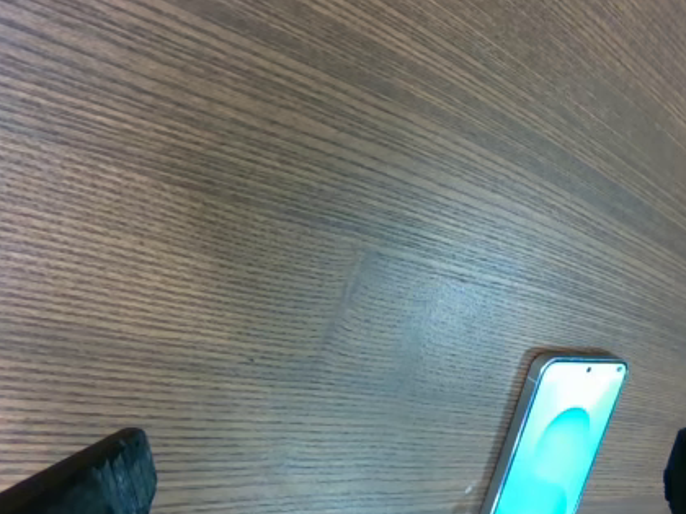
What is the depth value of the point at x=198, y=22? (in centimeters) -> 13.6 cm.
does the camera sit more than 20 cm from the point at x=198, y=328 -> No.
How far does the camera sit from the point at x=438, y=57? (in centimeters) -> 16.8 cm.
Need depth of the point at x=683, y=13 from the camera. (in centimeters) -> 21.5 cm.
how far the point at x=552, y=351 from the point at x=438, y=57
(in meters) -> 0.146 m.
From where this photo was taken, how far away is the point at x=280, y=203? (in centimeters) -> 15.8 cm.
